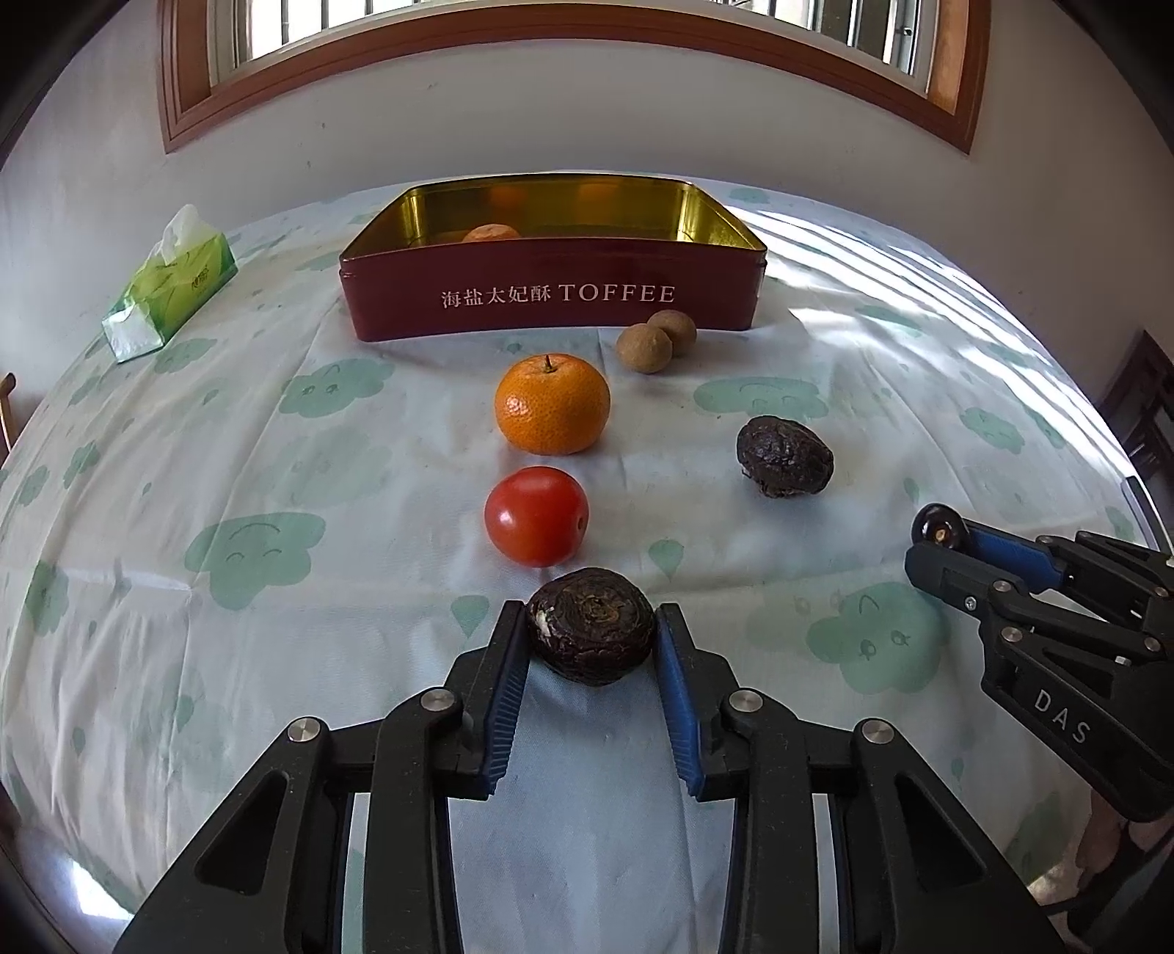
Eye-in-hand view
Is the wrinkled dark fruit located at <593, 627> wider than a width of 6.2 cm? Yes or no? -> No.
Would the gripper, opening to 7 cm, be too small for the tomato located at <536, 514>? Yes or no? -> No.
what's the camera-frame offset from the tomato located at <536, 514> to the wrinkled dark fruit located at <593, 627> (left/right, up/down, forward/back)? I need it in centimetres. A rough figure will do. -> right by 2, down by 3, back by 2
